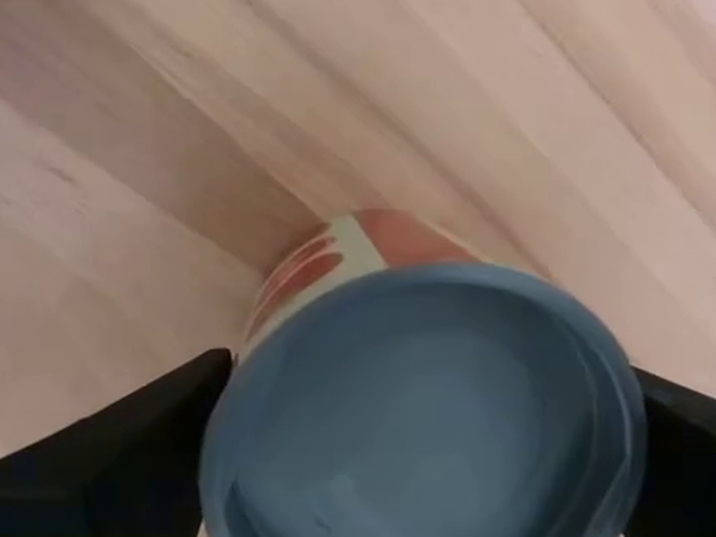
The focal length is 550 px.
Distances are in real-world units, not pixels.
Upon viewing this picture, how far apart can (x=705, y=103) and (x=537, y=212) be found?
0.048 m

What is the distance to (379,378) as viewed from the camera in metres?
0.085

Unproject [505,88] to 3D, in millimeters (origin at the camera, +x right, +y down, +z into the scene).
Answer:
(34, -41, 124)

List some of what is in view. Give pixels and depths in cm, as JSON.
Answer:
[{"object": "bluish-grey lid", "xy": [421, 423], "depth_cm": 8.8}]

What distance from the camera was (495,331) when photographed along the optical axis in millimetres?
84

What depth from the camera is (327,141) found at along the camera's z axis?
0.402 feet

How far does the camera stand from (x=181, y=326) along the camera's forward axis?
128mm

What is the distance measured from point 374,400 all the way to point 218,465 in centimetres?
2.5

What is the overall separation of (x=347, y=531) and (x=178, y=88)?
0.094 m

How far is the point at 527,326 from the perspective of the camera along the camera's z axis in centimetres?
8.4

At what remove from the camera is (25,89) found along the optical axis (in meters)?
0.113

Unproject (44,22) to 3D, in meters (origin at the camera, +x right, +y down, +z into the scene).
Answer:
(-0.064, -0.050, 0.111)

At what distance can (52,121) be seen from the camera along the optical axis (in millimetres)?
115

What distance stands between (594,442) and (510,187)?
0.064 metres

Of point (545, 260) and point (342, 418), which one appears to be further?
point (545, 260)

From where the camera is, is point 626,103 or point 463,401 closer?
point 463,401

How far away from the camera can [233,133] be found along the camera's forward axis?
12.0cm
